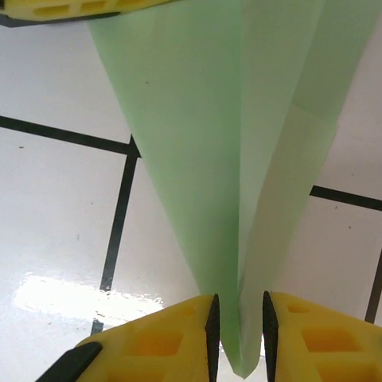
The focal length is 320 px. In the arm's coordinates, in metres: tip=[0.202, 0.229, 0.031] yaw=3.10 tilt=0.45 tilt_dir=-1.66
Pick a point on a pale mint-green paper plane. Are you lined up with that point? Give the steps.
Pale mint-green paper plane: at (195, 143)
Spot straight below the gripper: (240, 285)
Offset right in the picture: about -0.015 m
Offset up in the picture: about 0.053 m
Picture right, in the arm's axes = (cos(yaw), sin(yaw)) = (cos(3.10), sin(3.10)) = (-0.999, 0.042)
Picture up, in the arm's axes = (-sin(yaw), cos(yaw)) = (-0.042, -0.999)
Move = offset right * picture right + offset up * picture up = -0.015 * (-0.999, 0.042) + 0.053 * (-0.042, -0.999) = (0.013, -0.054) m
Target = tip + move = (0.202, 0.229) + (0.013, -0.054) = (0.215, 0.175) m
Length of the move = sqrt(0.013^2 + (-0.054)^2) = 0.056 m
Lined up (within 0.02 m)? 0.056 >= 0.02, so no
